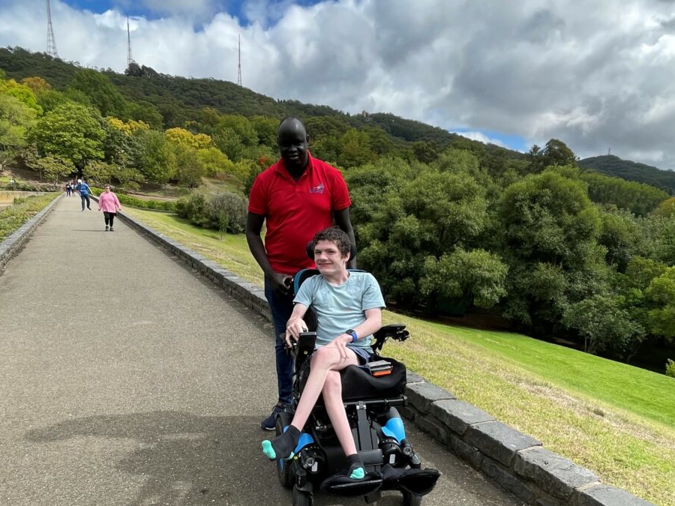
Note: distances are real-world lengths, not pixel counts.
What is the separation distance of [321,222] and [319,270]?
41cm

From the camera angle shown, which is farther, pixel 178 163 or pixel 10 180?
pixel 178 163

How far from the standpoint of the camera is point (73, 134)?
6284 centimetres

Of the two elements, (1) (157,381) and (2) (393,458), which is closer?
(2) (393,458)

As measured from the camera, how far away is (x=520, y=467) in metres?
2.85

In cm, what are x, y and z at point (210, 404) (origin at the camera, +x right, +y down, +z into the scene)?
(-118, 140, 401)

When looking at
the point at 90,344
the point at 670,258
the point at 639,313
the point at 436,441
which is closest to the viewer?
the point at 436,441

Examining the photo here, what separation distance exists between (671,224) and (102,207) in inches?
1621

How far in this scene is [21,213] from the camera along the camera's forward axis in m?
19.8

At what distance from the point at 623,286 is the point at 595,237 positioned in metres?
4.25

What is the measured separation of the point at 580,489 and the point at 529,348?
17447mm

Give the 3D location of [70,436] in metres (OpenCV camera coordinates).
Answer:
(-2.07, 1.43, 3.37)

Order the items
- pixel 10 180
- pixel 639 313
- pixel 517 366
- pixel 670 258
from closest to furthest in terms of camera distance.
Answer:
pixel 517 366 < pixel 639 313 < pixel 670 258 < pixel 10 180

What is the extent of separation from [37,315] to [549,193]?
2836 centimetres

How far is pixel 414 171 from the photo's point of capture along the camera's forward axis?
4969 centimetres

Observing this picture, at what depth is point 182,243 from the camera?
48.5 ft

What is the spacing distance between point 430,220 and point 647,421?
21605mm

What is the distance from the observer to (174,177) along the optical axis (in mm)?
68058

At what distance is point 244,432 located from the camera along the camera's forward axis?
139 inches

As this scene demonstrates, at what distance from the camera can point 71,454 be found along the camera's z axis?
313 centimetres

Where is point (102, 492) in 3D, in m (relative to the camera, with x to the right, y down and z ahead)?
(-1.48, 1.51, 2.72)

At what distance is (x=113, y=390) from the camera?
4.20 metres

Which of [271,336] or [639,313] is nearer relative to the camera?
[271,336]
